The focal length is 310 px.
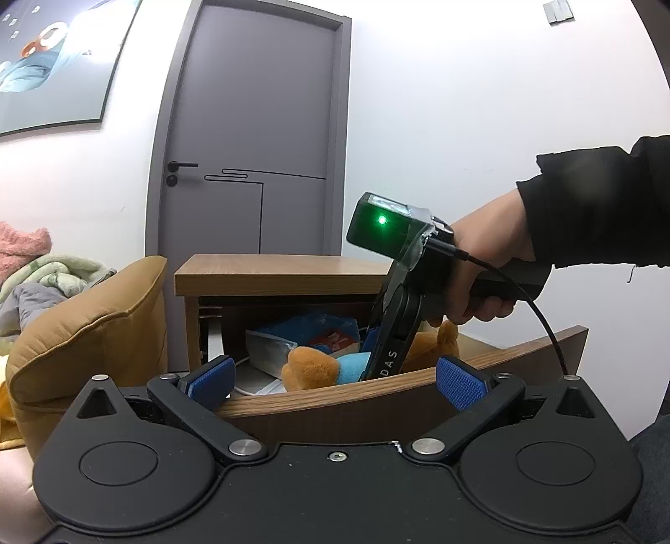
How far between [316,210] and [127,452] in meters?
1.515

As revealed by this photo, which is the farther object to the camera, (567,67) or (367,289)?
(567,67)

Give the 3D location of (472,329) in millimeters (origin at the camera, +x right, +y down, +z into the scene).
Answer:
(385, 143, 843)

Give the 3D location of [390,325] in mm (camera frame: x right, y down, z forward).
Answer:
(34, 30, 203)

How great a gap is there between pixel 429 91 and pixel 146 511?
1195mm

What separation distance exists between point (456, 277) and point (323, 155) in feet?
4.685

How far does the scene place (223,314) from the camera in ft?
1.378

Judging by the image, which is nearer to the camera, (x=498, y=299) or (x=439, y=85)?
(x=498, y=299)

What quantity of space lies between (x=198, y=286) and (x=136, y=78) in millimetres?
1321

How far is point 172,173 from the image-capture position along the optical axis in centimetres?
115.8

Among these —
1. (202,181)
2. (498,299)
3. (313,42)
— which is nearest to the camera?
(498,299)

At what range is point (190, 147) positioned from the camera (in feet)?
3.864

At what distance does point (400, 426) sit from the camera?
0.505 ft

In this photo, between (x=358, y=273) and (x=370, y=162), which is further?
(x=370, y=162)

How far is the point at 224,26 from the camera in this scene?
43.57 inches

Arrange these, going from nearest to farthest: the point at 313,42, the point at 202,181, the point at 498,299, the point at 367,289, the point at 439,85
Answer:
the point at 498,299, the point at 367,289, the point at 439,85, the point at 202,181, the point at 313,42

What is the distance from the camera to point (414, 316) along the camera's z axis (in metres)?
0.202

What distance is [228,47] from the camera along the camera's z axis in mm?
1150

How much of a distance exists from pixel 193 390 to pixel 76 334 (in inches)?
7.34

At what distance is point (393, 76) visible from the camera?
1.090 meters

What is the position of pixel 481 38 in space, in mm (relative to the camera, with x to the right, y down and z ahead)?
(445, -757, 683)

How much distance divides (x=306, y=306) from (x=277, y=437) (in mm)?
331

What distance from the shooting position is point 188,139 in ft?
3.822
